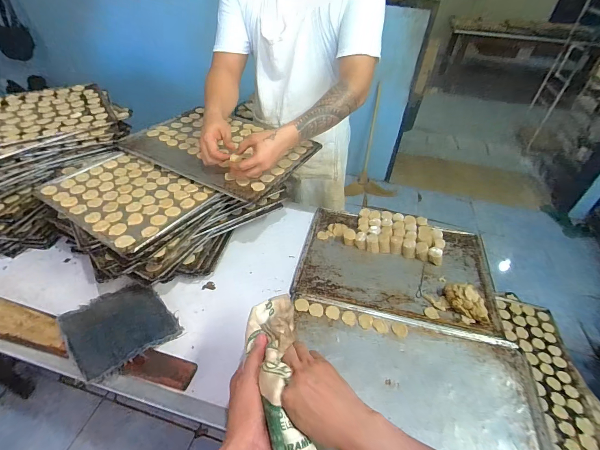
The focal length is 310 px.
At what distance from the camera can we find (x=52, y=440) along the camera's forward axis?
1114 mm

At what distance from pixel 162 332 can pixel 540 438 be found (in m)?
0.668

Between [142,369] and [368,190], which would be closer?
[142,369]

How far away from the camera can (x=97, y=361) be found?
0.544m

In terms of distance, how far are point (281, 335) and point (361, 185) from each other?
6.786 feet

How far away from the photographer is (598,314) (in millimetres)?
1817

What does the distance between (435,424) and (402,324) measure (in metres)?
0.176

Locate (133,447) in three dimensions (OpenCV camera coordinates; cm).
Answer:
(-58.4, 78.1, 108.0)

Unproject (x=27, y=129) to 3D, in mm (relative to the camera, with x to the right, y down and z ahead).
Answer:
(-677, -237, 768)

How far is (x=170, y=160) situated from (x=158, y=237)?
10.95 inches

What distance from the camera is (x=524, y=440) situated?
18.97 inches

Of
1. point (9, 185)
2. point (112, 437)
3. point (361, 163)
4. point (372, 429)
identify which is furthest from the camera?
point (361, 163)

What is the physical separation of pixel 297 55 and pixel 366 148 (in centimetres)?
147.6

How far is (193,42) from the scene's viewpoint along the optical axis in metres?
2.154

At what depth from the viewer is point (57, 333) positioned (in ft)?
1.932

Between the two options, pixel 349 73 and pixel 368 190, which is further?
pixel 368 190

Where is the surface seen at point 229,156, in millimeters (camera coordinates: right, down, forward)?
(-165, -159, 718)

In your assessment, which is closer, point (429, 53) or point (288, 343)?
point (288, 343)

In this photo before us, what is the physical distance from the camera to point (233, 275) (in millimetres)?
738

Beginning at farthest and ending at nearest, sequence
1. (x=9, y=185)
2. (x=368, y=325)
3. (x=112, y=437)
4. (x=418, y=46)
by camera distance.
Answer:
(x=418, y=46) → (x=112, y=437) → (x=9, y=185) → (x=368, y=325)

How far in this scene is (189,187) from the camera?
71.8 cm

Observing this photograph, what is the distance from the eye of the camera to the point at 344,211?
93.3 centimetres

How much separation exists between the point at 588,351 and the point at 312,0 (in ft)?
5.828
